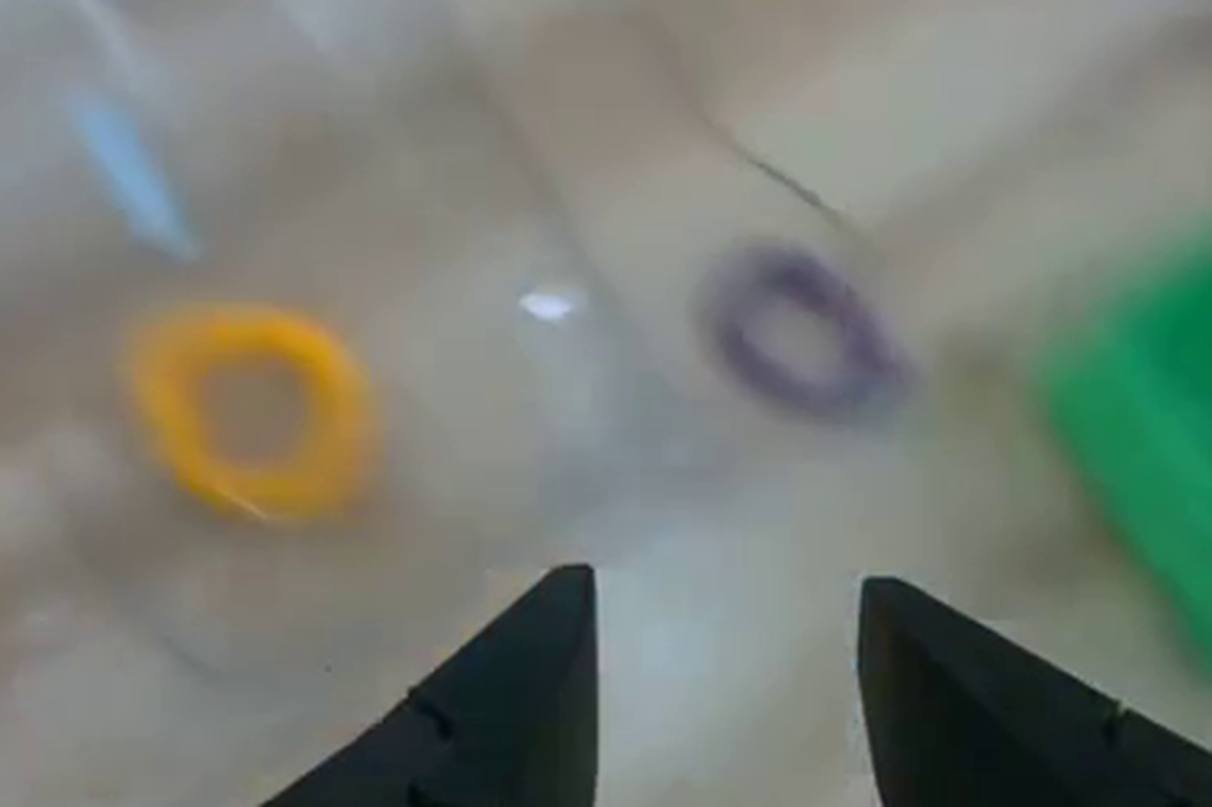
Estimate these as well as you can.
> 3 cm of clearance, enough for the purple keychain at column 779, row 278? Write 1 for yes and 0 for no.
0
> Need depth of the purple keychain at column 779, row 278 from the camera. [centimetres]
30 cm.
